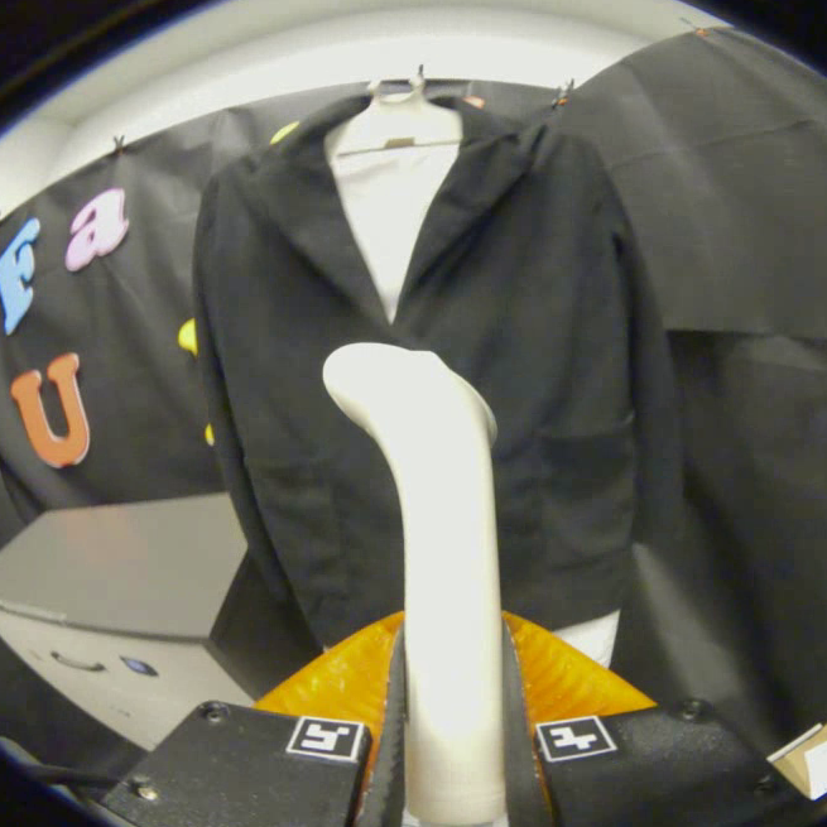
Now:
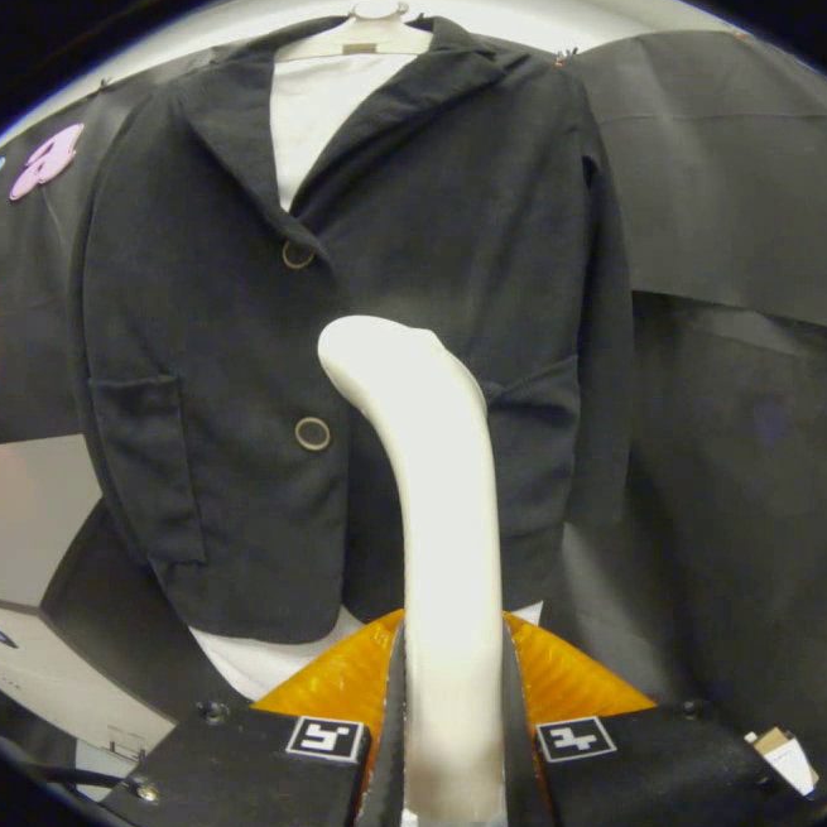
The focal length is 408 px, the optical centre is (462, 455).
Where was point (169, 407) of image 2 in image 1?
[321, 480]
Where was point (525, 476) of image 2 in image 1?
[595, 509]
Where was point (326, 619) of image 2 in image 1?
hidden
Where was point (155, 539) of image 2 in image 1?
[306, 579]
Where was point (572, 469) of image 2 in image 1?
[634, 497]
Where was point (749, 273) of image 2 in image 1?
[769, 301]
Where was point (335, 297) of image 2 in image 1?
hidden
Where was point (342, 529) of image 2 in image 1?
hidden
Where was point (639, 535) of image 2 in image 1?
[710, 551]
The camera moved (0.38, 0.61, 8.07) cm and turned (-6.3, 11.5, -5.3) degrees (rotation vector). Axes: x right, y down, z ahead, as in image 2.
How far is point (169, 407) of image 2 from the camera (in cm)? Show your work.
In image 1: (321, 480)
Lens distortion: too large to triangulate
Depth: about 19.2 cm
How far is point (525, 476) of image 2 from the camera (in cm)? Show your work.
In image 1: (595, 509)
Lens distortion: too large to triangulate
Depth: about 26.1 cm
